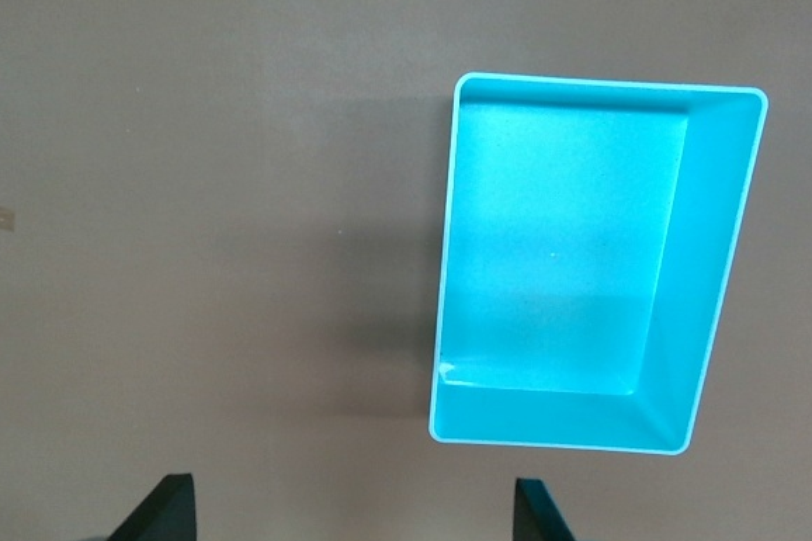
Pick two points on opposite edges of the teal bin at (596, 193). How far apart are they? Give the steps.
Real size ≈ 25.2 cm
Edge pixels: (443, 253), (728, 274)
Apparent size = sqrt((728 - 443)^2 + (274 - 253)^2) = 286 px
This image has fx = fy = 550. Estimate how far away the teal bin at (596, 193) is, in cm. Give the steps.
Distance from the camera = focal length * real size / apparent size = 550 * 25.2 / 286 = 48.5 cm
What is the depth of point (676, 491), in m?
0.621
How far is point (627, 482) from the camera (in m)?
0.620
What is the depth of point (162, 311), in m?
0.579
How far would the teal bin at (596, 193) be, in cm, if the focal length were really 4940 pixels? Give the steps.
Distance from the camera = focal length * real size / apparent size = 4940 * 25.2 / 286 = 435.3 cm
